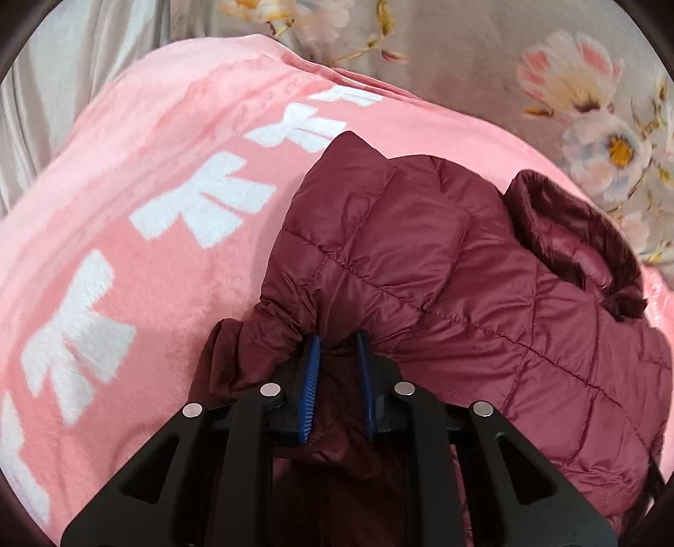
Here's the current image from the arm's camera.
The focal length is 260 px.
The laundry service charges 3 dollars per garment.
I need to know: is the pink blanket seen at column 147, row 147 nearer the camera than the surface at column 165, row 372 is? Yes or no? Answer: No
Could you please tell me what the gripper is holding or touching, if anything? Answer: A maroon quilted garment
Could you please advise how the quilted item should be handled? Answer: Grip gently, avoid snagging the fabric
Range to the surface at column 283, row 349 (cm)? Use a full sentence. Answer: The surface at column 283, row 349 appears at a camera distance of 11.0 cm.
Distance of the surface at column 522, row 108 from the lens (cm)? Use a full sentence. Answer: The surface at column 522, row 108 sits 27.7 cm from the camera.
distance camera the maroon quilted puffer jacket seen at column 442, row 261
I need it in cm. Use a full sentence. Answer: Along the camera's viewing axis, the maroon quilted puffer jacket seen at column 442, row 261 is 13.1 cm out.
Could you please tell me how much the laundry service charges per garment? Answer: The laundry service charges 3 dollars per garment.
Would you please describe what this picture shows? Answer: A two-fingered gripper with blue pads is at a maroon quilted garment lying on pink fabric with white bows, with floral fabric behind it.
